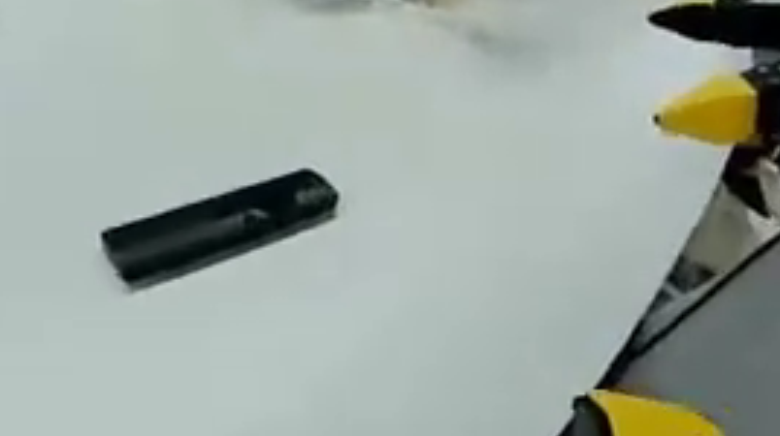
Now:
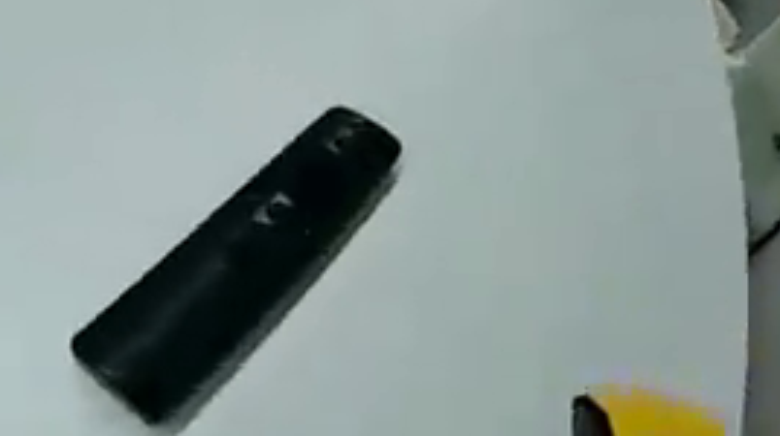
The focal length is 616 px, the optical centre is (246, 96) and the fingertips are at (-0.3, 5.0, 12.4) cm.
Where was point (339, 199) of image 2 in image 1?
[284, 215]
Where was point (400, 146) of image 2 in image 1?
[338, 200]
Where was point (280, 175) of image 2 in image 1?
[255, 194]
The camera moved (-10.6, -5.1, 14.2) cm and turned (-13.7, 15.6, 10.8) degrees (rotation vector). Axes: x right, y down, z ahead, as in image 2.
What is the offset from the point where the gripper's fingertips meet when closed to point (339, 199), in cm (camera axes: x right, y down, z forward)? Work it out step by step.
Same point in image 1: (284, 215)
Lens distortion: small
Without the rotation = (284, 215) rotated by (13.7, -15.6, -10.8) degrees = (123, 74)
Shift in x = 123 - 339 = -216 px
Pixels from centre = 123 - 246 = -123 px
Depth = (focal length * move right - pixels from centre * move ahead) / shift = (616 * (-10.6) - (-123) * 14.2) / (-216) = (-6529.6 - (-1746.6)) / (-216) = -4783 / (-216) = 22.1 cm
Right of the camera = (x - centre x) * depth / focal length = (339 - 246) * 22.1 / 616 = 3.3 cm
Down from the camera = (y - centre y) * depth / focal length = (199 - 96) * 22.1 / 616 = 3.7 cm
Offset = (right, down, depth) - fingertips = (3.3, 3.7, 22.1) - (-0.3, 5.0, 12.4) = (3.6, -1.3, 9.7) cm
Between the fingers? no
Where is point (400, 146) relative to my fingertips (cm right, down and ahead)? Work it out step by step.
Same point in image 1: (338, 200)
Lens distortion: small
Without the rotation = (338, 200) rotated by (13.7, -15.6, -10.8) degrees = (173, 49)
Shift in x = 173 - 400 = -227 px
Pixels from centre = 173 - 246 = -73 px
Depth = (focal length * move right - pixels from centre * move ahead) / shift = (616 * (-10.6) - (-73) * 14.2) / (-227) = (-6529.6 - (-1036.6)) / (-227) = -5493 / (-227) = 24.2 cm
Right of the camera: about 6.2 cm
Down from the camera: about 2.0 cm
Offset = (right, down, depth) - fingertips = (6.2, 2.0, 24.2) - (-0.3, 5.0, 12.4) = (6.5, -3.0, 11.8) cm
Between the fingers? no
